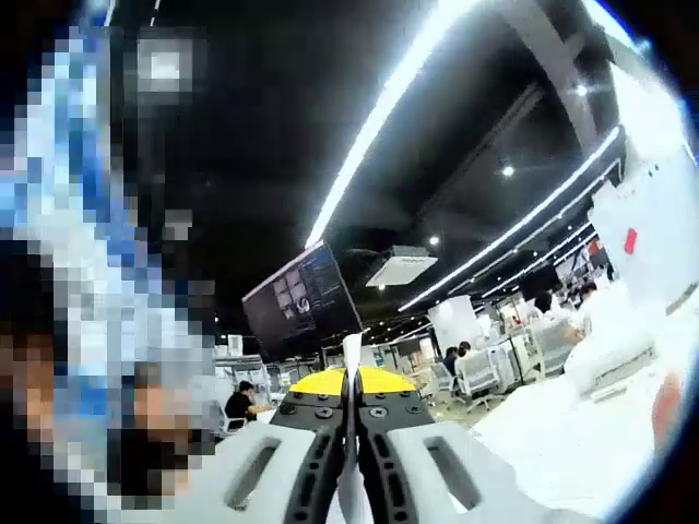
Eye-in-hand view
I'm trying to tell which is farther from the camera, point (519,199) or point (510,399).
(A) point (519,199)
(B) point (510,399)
(A) point (519,199)
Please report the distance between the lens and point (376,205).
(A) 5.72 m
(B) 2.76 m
(B) 2.76 m
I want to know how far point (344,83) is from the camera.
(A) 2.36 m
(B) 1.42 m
(B) 1.42 m
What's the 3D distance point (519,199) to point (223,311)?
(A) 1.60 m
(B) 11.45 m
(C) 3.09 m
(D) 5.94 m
(D) 5.94 m
